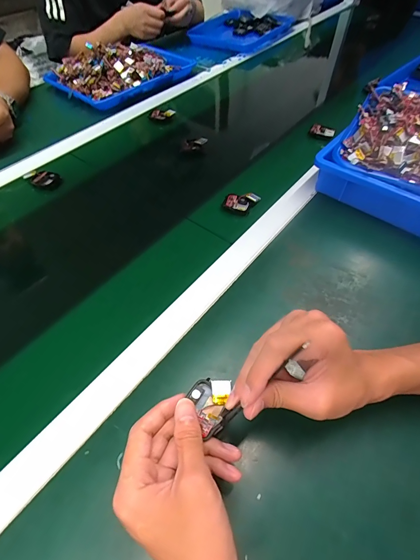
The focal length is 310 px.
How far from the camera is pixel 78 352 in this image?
0.391m

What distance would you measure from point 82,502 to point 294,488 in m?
0.189

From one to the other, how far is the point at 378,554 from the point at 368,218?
42.4cm

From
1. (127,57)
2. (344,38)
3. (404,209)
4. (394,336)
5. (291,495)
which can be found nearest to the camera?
(291,495)

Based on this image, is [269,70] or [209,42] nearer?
[209,42]

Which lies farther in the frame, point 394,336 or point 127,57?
point 127,57

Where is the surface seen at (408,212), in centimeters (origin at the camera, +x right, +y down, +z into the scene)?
(28.9, -9.8, 45.5)

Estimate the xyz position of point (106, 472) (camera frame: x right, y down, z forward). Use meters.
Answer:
(-0.095, 0.177, 0.288)

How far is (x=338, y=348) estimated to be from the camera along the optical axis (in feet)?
0.795

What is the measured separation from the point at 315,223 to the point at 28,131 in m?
0.672

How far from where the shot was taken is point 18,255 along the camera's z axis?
0.962m

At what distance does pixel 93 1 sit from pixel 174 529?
50.47 inches

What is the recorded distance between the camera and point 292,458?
0.996 feet

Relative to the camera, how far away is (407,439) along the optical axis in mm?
312

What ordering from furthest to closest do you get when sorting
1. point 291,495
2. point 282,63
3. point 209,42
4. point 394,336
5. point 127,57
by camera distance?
point 282,63, point 209,42, point 127,57, point 394,336, point 291,495

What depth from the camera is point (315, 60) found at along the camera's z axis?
1.671 m

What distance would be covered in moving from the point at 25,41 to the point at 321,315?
2.369 metres

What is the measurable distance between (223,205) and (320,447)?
0.362m

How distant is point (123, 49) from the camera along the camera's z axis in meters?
0.779

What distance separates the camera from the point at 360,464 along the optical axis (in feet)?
0.987

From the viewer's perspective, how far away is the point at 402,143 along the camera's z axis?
1.582ft

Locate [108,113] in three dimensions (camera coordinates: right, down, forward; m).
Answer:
(-0.239, -0.391, 0.735)

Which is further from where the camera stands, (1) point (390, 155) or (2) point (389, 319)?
(1) point (390, 155)
